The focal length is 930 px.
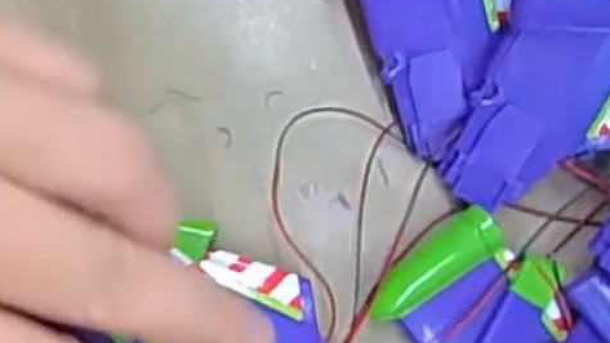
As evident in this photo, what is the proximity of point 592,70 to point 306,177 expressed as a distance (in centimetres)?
7.6

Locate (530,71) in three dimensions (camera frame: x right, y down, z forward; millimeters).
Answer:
(54, -24, 225)

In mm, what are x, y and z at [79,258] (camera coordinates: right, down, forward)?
(-39, 15, 160)

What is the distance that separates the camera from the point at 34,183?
0.154 metres

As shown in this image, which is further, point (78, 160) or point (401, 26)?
point (401, 26)

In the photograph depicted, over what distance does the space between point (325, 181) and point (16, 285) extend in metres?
0.110

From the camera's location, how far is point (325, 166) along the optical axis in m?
0.248

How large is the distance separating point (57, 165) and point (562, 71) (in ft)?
0.413

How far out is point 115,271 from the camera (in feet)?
0.541

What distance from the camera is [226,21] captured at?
25.5 cm

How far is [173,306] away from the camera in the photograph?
0.173 m

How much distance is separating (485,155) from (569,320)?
0.147ft

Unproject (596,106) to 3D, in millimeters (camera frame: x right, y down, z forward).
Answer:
(70, -16, 228)

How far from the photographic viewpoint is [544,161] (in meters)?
0.235

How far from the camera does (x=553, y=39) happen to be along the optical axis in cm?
22.0

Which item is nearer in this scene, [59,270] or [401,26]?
[59,270]

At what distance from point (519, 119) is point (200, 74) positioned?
0.278 ft

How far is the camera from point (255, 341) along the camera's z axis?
0.192 metres

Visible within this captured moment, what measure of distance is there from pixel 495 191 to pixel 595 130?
0.092ft

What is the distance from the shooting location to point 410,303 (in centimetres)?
23.3
